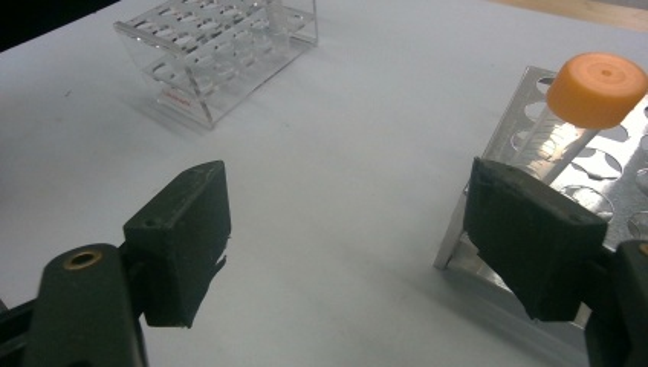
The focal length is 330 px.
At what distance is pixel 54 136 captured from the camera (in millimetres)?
291

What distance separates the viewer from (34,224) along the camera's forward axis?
0.23 m

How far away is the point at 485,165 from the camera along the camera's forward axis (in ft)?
0.30

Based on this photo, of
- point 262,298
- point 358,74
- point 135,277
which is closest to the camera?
point 135,277

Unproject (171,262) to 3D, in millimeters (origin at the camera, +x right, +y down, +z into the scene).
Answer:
(-31, 16, 69)

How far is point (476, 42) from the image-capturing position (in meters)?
0.33

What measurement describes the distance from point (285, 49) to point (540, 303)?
0.995 feet

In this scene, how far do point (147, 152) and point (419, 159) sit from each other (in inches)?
8.48

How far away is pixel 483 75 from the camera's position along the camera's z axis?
0.30 metres

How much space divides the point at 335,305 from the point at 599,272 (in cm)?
13.7

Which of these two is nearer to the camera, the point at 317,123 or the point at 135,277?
the point at 135,277

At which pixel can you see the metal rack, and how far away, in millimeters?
(575, 175), 134 millimeters

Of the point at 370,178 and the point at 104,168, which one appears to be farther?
the point at 104,168

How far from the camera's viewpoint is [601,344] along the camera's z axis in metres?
0.06

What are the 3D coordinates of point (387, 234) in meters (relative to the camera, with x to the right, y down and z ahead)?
(0.040, 0.032, 0.208)

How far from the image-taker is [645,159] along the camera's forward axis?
13.6 centimetres

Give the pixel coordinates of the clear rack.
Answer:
[217, 52]

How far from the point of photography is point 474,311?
0.18 meters

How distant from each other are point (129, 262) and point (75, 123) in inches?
12.03
